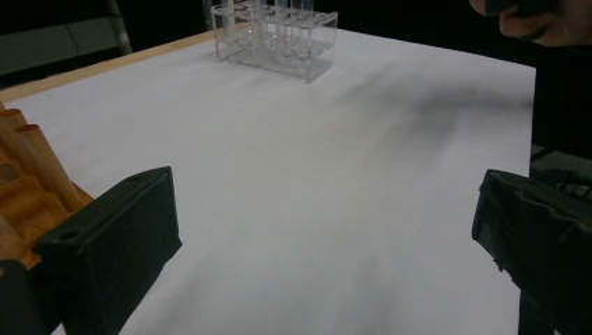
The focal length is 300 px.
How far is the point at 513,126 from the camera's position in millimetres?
325

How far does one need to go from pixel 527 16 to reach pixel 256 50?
12.13 inches

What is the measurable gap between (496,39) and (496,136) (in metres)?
0.327

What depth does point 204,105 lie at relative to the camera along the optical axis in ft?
1.141

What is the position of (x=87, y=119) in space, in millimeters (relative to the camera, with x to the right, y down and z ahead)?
(-219, -51, 315)

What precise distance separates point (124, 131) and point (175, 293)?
196mm

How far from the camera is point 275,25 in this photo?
1.289 ft

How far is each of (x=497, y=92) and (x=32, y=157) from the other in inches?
18.79

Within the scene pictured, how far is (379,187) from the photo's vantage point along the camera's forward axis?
0.245m

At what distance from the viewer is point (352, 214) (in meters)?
0.221

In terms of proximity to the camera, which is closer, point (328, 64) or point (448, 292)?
point (448, 292)

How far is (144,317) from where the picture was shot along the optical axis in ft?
0.523

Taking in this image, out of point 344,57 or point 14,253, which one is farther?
point 344,57

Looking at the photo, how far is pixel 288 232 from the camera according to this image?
8.14 inches

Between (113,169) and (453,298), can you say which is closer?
(453,298)

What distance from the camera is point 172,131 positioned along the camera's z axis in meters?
0.302

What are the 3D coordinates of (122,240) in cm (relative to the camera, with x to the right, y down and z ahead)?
(-3.7, 1.5, 6.3)

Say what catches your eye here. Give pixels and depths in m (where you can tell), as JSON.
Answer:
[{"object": "clear rack", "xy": [274, 35]}, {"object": "wooden rack", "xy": [27, 189], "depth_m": 0.202}]
